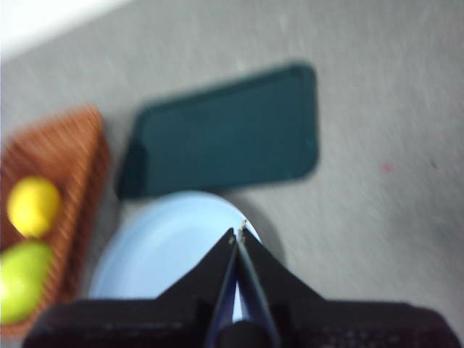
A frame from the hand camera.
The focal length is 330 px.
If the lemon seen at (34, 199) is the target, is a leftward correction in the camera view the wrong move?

No

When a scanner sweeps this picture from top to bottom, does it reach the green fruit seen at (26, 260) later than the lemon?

Yes

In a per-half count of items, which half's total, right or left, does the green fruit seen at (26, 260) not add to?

Right

